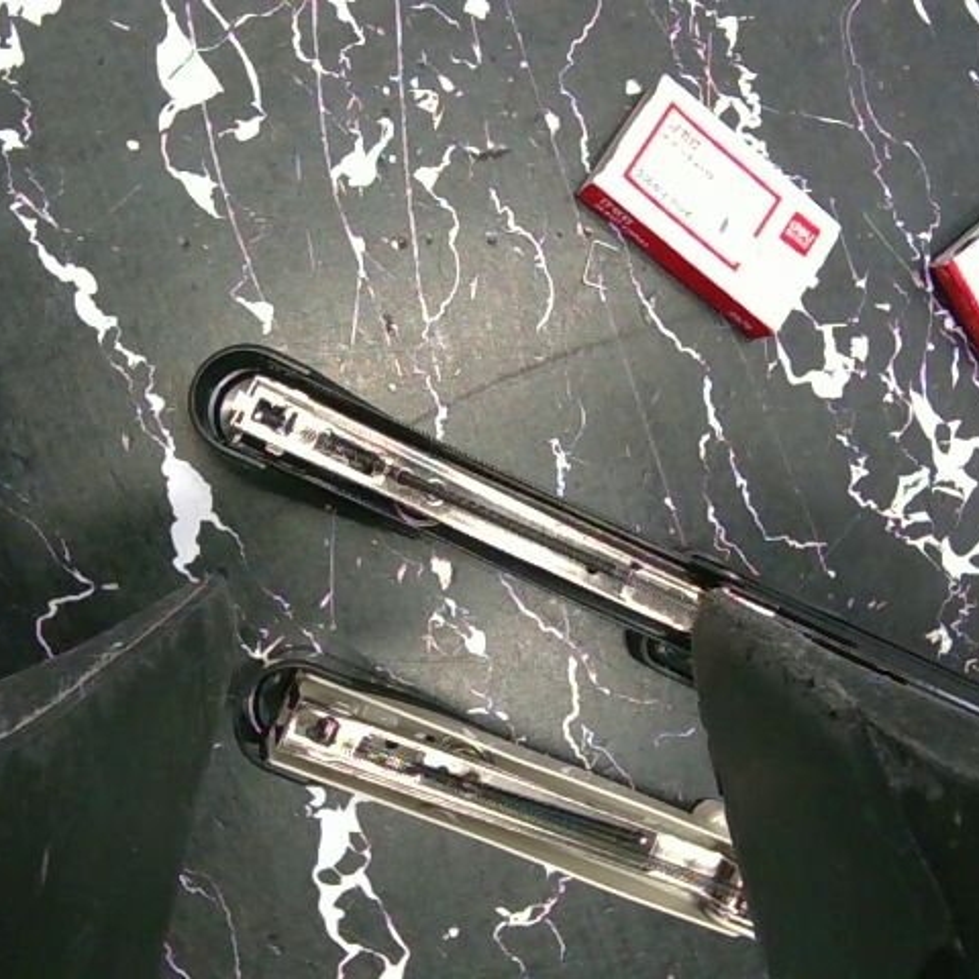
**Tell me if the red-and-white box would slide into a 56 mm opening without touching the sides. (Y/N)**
Y

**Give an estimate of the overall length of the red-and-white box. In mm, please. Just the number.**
69

